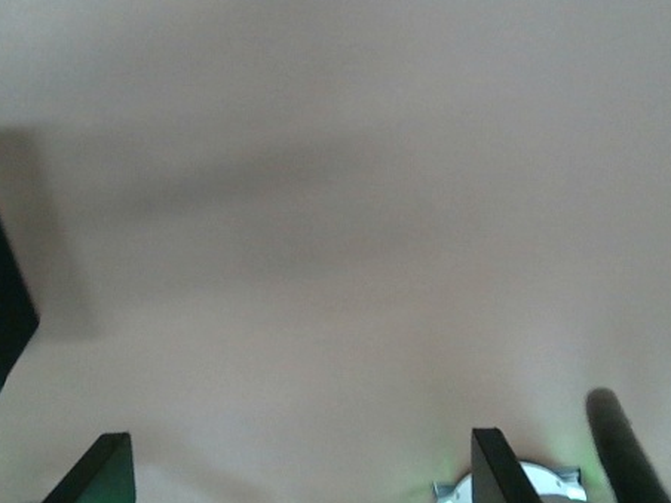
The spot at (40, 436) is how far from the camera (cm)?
75.2 cm.

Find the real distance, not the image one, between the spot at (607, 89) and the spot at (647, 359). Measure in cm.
31.4 cm.

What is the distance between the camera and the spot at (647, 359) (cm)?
62.5 cm.

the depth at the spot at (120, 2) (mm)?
467 mm.

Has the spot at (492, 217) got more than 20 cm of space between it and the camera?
Yes.

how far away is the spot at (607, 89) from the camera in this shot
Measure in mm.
479 mm.

